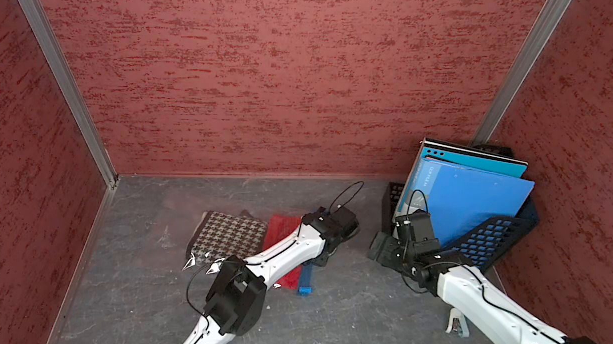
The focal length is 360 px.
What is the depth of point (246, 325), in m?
0.66
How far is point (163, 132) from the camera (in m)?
1.12
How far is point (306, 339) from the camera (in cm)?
88.8
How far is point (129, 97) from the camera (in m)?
1.03
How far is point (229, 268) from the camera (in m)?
0.65
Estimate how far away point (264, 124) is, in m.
1.09
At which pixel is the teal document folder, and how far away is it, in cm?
(430, 150), 87.6 cm
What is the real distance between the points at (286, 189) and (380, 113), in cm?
37.4
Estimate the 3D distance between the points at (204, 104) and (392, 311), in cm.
76.7
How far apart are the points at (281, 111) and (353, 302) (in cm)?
57.1
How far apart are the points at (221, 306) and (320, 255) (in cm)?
23.8
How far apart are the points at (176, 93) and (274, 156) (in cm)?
36.3
